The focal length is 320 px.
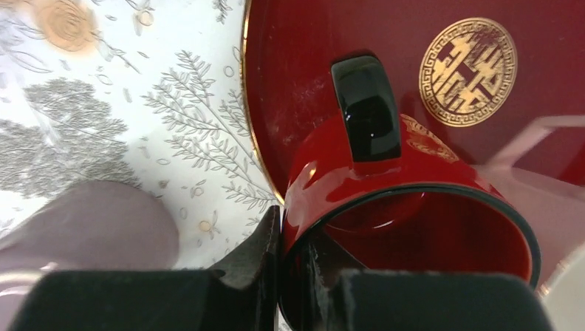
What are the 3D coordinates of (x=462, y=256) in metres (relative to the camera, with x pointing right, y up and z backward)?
(0.072, -0.039, -0.134)

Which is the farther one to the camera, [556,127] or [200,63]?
[556,127]

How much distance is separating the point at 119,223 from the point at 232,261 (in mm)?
125

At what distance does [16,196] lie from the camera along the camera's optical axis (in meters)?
0.205

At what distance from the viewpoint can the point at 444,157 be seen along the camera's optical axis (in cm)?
11.1

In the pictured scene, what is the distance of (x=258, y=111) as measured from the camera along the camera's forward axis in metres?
0.196

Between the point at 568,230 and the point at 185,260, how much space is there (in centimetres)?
22.4

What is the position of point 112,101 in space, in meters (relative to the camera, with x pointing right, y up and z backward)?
(-0.111, 0.039, -0.196)

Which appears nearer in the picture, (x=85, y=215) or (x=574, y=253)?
(x=574, y=253)

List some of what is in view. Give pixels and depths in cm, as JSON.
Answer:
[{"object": "black handle", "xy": [365, 117], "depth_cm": 10.4}, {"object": "dark red plate", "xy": [493, 35], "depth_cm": 21.0}, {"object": "pale mug", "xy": [560, 205], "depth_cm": 14.5}, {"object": "red mug", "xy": [390, 191], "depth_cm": 9.5}]

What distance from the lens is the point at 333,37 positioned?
0.198 m

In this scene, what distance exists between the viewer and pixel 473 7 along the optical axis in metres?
0.203

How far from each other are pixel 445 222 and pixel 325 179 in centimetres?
6.9

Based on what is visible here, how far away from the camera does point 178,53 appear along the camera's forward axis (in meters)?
0.193

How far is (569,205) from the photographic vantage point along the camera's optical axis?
142 millimetres

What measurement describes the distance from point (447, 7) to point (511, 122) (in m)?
0.095

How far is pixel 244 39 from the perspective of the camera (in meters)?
0.172

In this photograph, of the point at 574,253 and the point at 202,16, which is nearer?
the point at 574,253
